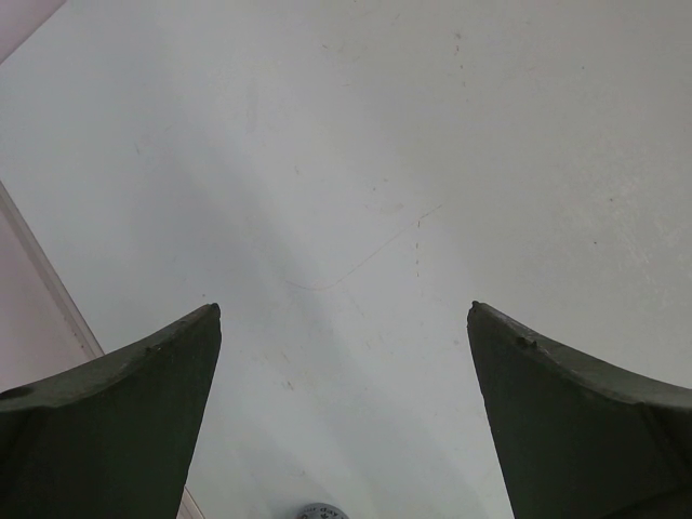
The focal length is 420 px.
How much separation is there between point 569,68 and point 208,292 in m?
0.393

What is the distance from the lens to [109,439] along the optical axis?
0.263 feet

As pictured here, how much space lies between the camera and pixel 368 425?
16.37 inches

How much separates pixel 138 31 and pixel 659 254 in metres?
0.531

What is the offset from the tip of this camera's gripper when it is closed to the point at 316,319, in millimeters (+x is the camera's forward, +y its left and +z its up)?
(266, 31, -38)

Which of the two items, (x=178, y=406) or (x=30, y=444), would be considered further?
(x=178, y=406)

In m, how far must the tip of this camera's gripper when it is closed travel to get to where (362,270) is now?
0.253

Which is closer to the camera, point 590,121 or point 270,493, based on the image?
point 590,121

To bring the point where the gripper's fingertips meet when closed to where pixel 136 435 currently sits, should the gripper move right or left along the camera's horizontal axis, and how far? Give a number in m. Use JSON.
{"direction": "left", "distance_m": 0.044}

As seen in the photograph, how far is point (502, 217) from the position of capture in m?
0.374

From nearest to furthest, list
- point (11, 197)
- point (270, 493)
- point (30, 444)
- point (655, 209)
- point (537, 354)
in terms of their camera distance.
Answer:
1. point (30, 444)
2. point (537, 354)
3. point (655, 209)
4. point (270, 493)
5. point (11, 197)

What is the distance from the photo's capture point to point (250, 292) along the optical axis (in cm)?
42.6

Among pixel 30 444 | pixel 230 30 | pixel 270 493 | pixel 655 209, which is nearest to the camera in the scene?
pixel 30 444

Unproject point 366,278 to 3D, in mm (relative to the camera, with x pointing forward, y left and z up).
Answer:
(402, -15, -15)

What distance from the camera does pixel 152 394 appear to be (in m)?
0.097

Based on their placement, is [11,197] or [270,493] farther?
[11,197]

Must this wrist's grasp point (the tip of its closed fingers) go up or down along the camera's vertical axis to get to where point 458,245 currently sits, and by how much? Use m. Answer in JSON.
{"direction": "up", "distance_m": 0.033}

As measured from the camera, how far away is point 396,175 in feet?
1.273

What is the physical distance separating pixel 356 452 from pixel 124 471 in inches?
14.56

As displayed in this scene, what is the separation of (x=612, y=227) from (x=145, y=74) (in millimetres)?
467

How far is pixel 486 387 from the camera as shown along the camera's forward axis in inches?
5.14

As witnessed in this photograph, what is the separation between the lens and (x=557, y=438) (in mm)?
86

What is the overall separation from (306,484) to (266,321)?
6.90 inches

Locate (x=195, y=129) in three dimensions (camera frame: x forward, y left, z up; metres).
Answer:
(0.422, 0.155, 0.134)

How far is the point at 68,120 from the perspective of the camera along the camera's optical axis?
17.68 inches

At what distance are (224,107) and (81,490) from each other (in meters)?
0.399

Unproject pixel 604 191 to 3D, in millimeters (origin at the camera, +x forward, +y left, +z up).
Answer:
(356, -217, 60)
